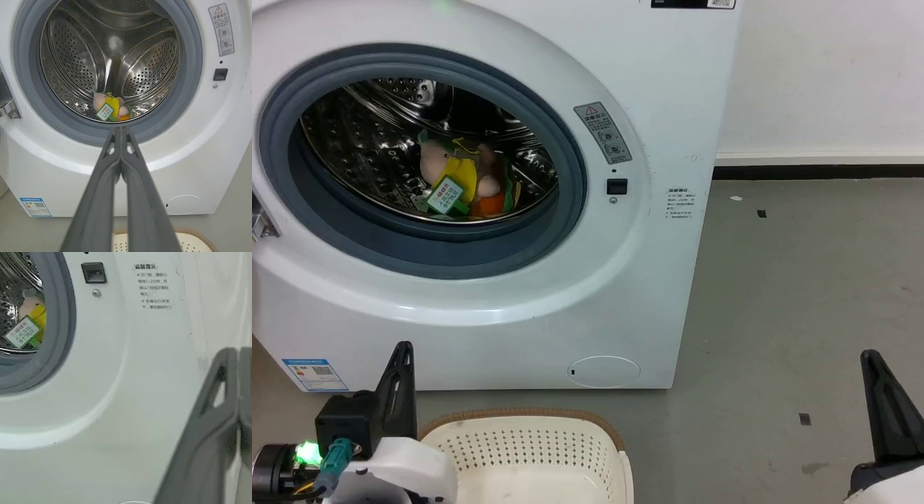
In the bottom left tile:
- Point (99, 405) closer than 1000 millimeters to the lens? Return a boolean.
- True
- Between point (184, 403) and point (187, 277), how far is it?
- 148 millimeters.
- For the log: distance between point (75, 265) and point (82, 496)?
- 364 millimeters.
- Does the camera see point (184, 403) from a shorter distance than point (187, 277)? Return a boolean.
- False
